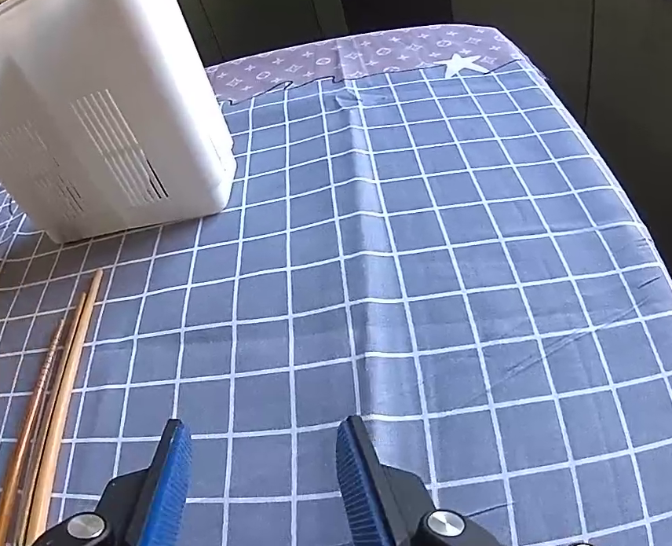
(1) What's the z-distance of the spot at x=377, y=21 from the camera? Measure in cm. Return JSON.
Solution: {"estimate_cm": 131.6}
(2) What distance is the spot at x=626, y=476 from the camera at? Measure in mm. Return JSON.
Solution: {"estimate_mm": 141}
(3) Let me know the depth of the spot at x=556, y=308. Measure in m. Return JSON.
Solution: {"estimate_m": 0.192}
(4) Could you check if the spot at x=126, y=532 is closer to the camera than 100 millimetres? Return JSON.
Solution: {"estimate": true}
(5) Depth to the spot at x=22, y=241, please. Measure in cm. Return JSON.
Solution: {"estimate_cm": 29.9}
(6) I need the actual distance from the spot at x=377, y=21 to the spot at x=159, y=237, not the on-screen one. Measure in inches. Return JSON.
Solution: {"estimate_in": 51.3}
